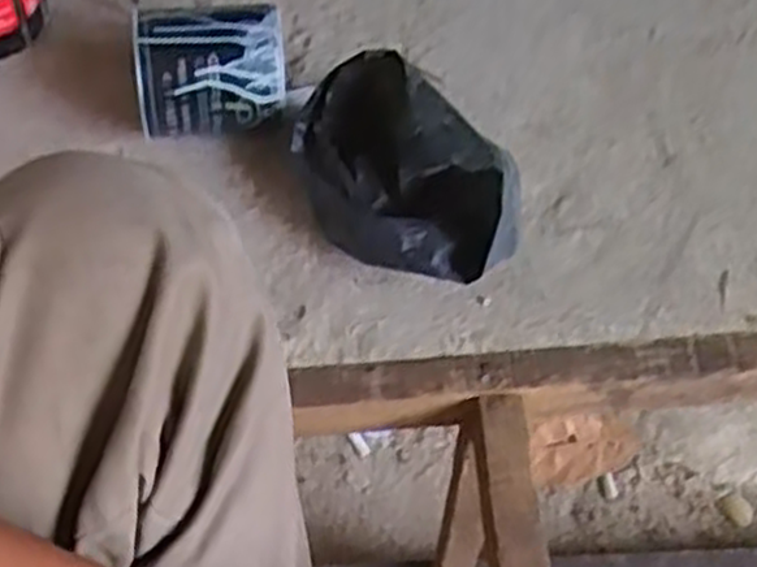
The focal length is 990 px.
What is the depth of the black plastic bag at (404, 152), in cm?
83.4
